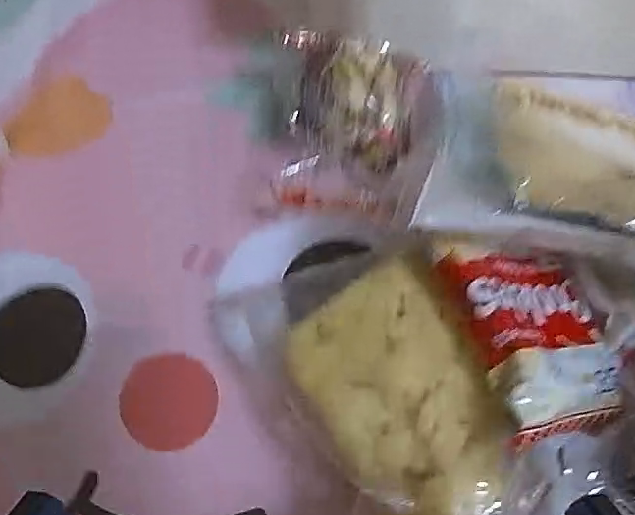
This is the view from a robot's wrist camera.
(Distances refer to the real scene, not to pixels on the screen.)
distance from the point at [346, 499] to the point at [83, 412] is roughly 9 centimeters
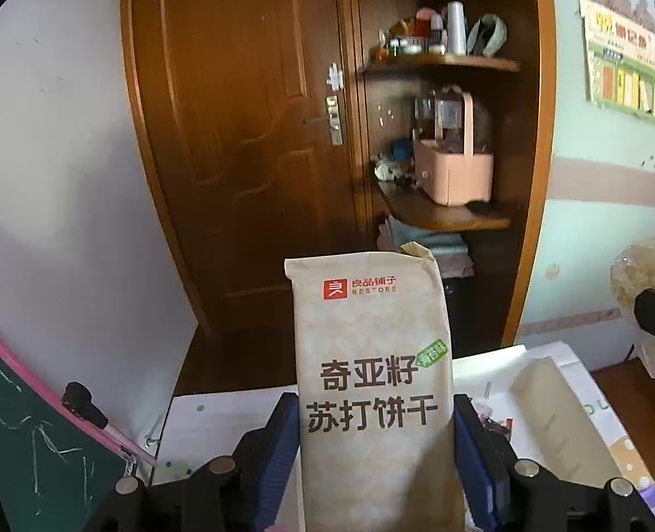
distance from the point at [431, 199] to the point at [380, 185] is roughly 22 centimeters
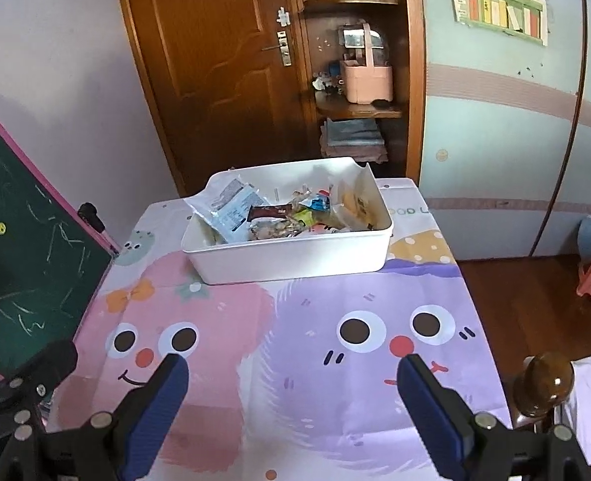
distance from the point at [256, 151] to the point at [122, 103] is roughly 81 centimeters
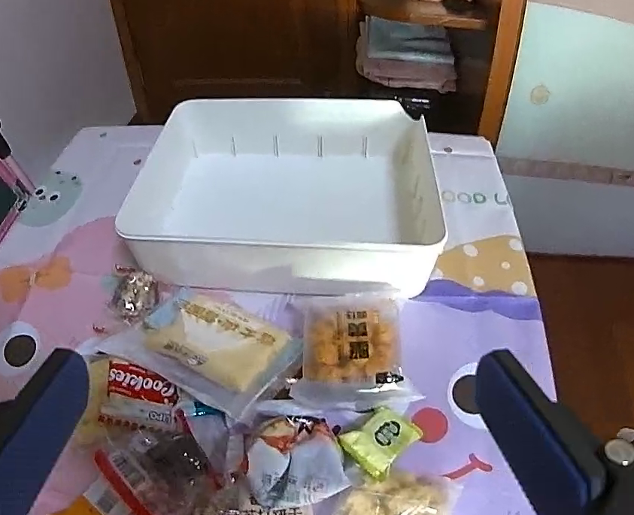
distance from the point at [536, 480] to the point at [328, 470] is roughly 23 centimeters
